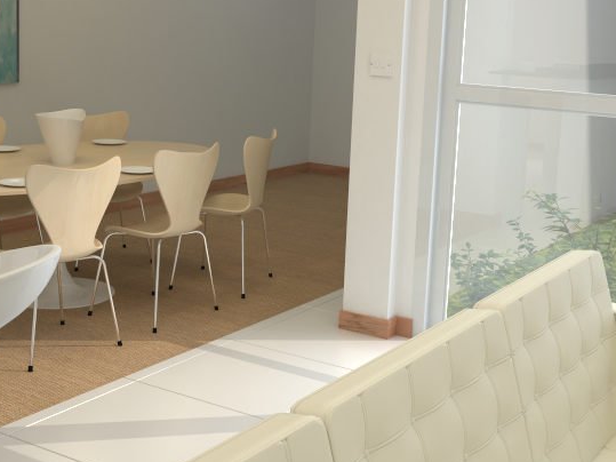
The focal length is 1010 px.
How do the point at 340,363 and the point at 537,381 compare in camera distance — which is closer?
the point at 537,381

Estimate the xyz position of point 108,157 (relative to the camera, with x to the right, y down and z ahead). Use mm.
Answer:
(-1128, -417, 5699)

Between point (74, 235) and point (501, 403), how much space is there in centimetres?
268

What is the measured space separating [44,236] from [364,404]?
17.9 ft

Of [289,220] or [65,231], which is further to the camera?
[289,220]

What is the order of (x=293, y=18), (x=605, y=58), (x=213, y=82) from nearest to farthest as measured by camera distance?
(x=605, y=58)
(x=213, y=82)
(x=293, y=18)

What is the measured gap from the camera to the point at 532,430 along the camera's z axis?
7.83 ft

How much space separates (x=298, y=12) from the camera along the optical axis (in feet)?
31.4

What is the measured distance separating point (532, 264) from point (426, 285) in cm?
54

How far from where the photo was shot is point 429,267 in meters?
4.98

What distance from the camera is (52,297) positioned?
5.46 meters

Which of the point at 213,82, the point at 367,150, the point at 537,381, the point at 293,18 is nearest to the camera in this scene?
the point at 537,381

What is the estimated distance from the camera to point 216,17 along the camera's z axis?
8.52m

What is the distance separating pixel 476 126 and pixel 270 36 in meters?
4.77

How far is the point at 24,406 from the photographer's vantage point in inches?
159

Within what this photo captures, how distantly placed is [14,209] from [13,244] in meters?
1.10

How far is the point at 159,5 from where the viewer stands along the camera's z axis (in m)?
7.89

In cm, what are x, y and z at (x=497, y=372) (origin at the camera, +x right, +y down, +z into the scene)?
(43, 32, 229)

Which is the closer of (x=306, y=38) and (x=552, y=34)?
(x=552, y=34)

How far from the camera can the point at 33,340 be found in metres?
4.42

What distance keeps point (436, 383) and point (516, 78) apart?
9.44 feet

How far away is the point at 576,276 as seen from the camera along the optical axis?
279cm

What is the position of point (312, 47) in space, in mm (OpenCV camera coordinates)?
(45, -1805, 9867)
